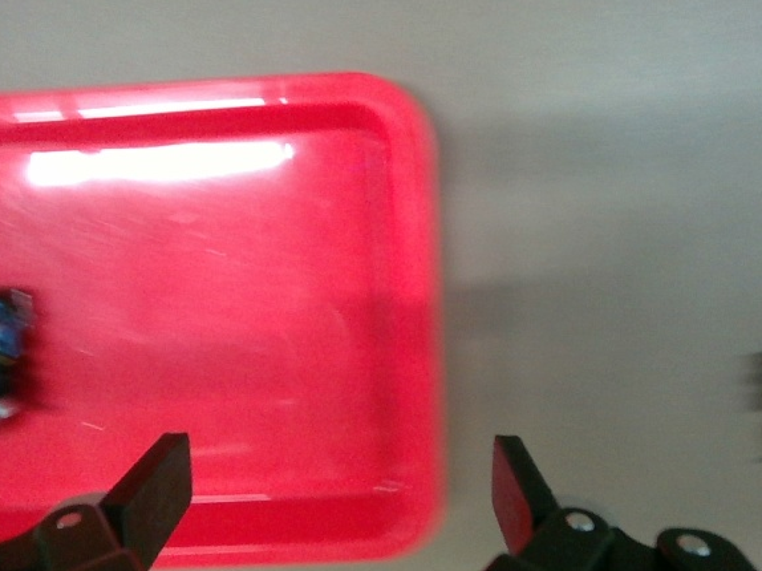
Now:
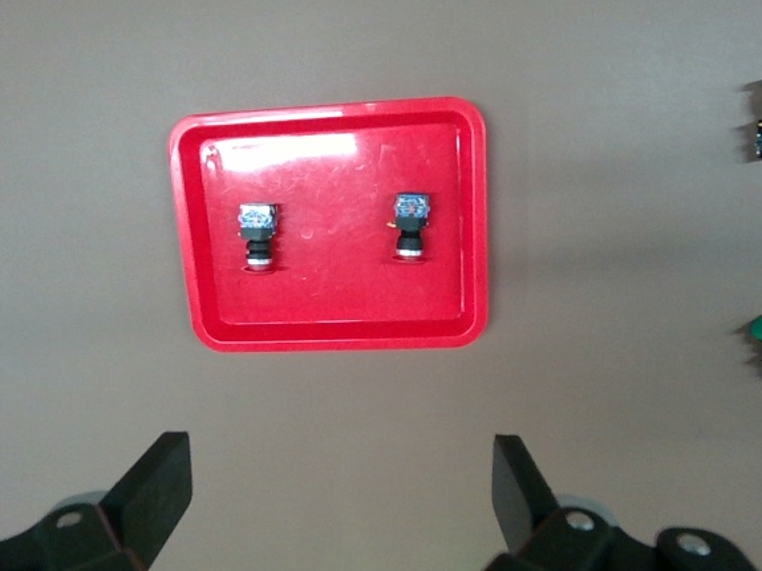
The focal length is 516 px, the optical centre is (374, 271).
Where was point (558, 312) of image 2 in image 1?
[572, 478]
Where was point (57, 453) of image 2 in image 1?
out of view
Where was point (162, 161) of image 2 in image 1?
out of view
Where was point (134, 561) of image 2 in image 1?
on the gripper
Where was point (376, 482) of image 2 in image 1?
out of view
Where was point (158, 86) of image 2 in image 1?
out of view
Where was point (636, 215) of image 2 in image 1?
[719, 306]
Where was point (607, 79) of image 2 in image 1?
[675, 43]
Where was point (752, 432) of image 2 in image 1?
out of view
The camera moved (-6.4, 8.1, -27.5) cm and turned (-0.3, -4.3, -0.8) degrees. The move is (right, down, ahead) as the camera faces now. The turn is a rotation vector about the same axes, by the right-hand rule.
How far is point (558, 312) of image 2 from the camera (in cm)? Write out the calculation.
Match in image 1: (572, 478)
Lens distortion: small
Without the rotation = (572, 478) rotated by (0.3, 4.3, 0.8) degrees = (614, 485)
Parallax in y = 485 − 312 = 173 px
Pixels from centre = 485 − 271 = 214 px
Depth = (focal length × move down − pixels from centre × move ahead) / parallax = (516 × 8.1 − 214 × (-27.5)) / 173 = (4179.6 − (-5885)) / 173 = 10064.6 / 173 = 58.2 cm
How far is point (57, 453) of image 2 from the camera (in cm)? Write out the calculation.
Match in image 1: out of view, so can't triangulate
Depth by eye ≈ 67.8 cm
